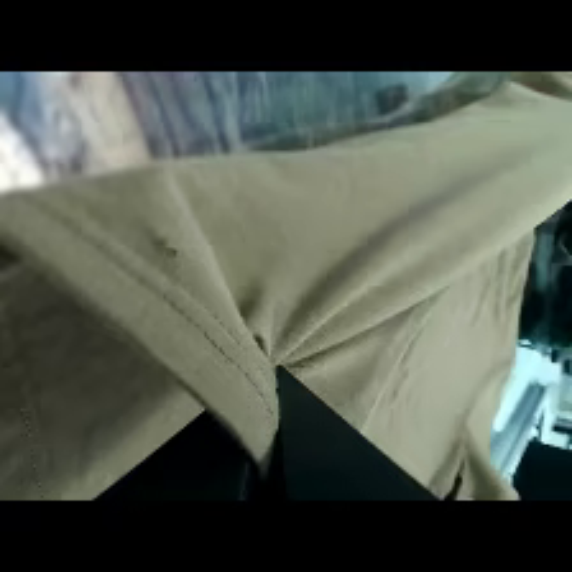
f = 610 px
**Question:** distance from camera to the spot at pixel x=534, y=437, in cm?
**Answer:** approx. 87.4 cm

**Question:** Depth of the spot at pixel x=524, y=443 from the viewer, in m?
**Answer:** approx. 0.848 m

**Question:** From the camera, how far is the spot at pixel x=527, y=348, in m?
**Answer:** approx. 0.873 m

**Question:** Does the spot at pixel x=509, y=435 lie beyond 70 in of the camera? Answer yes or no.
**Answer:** no

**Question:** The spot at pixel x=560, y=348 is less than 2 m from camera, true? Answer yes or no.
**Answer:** yes

